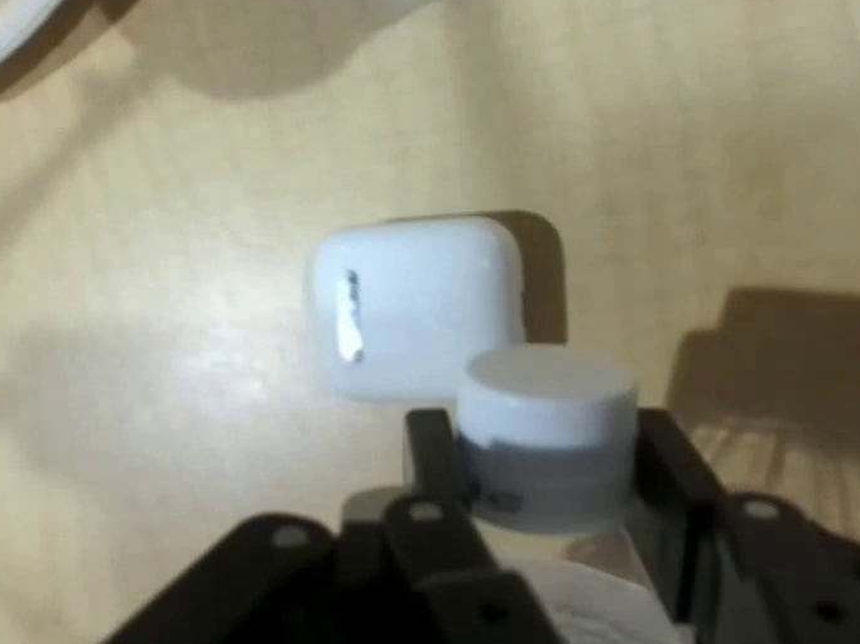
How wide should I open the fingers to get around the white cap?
I'd say 30 mm.

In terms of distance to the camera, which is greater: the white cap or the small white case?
Farther: the small white case

